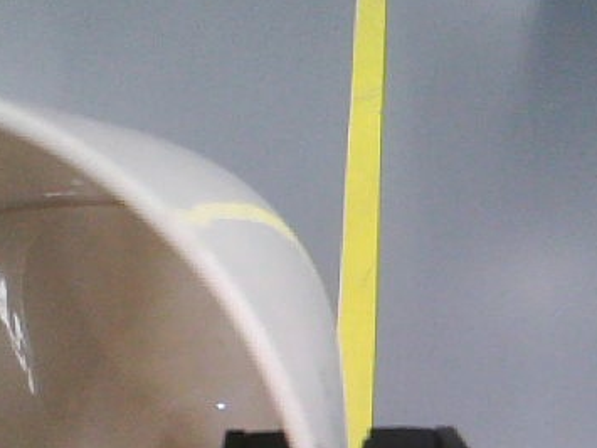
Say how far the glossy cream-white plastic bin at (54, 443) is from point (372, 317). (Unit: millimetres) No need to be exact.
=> roughly 1036 millimeters
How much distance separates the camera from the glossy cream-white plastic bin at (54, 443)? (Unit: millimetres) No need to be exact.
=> About 187 millimeters.
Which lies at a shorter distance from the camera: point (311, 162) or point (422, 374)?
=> Looks like point (422, 374).
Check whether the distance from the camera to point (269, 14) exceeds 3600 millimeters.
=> No
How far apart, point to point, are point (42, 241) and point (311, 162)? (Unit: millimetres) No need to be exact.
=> I get 1180 millimeters.
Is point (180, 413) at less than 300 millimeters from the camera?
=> Yes
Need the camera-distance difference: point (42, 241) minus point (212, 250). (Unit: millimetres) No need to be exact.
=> Point (42, 241) is farther by 81 millimeters.
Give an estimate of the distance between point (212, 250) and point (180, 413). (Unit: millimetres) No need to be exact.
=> My estimate is 93 millimeters.
